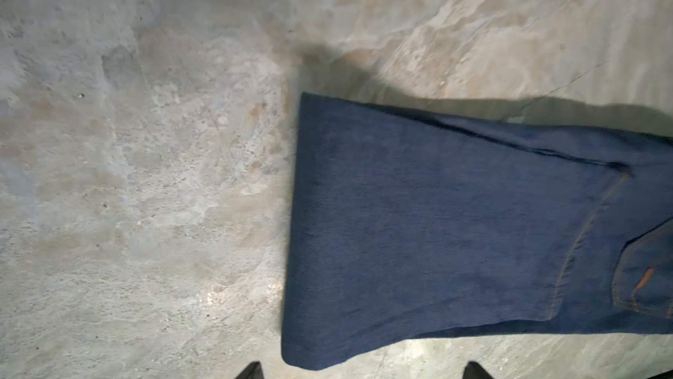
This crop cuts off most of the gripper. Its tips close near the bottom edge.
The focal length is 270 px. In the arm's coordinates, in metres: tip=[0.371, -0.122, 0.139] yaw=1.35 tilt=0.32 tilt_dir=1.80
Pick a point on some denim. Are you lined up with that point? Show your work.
Denim: pixel (465, 226)
Going straight down, the gripper lands at: (322, 248)
Offset right in the picture ~ 0.127 m
Offset up in the picture ~ -0.004 m
Picture right, in the arm's axes = (cos(yaw), sin(yaw)) = (cos(1.35), sin(1.35)) = (0.219, 0.976)
Picture up, in the arm's axes = (-sin(yaw), cos(yaw)) = (-0.976, 0.219)
Move = offset right * picture right + offset up * picture up = 0.127 * (0.219, 0.976) + (-0.004) * (-0.976, 0.219) = (0.032, 0.123) m
New position = tip + move = (0.371, -0.122) + (0.032, 0.123) = (0.403, 0.001) m
Distance to move = sqrt(0.032**2 + 0.123**2) = 0.127 m
Lined up (within 0.02 m)? 0.127 >= 0.02, so no
